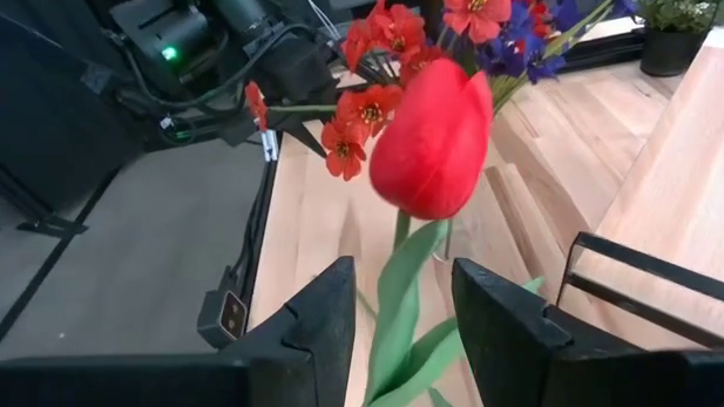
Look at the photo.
Is the point at column 108, row 352 nearer the camera than the point at column 88, row 70, or is it the reverse?
1: the point at column 108, row 352 2: the point at column 88, row 70
Answer: 2: the point at column 88, row 70
Estimate how far the point at column 141, row 313 lies from the point at column 223, row 181 in the physical scene.
1: 0.783 m 2: 1.350 m
Answer: 1: 0.783 m
How far is it from the point at column 185, row 99 over to the point at column 254, row 231?
1: 0.050 m 2: 0.083 m 3: 0.221 m 4: 0.135 m
Answer: 3: 0.221 m
Measure the straight-line distance from the point at column 88, row 70 to the point at column 108, row 352.
1: 10.555 m 2: 5.107 m 3: 2.471 m 4: 1.195 m
Answer: 4: 1.195 m
For this image, determine the depth of the point at column 223, row 181.
1: 3.488 m 2: 2.037 m
Answer: 2: 2.037 m
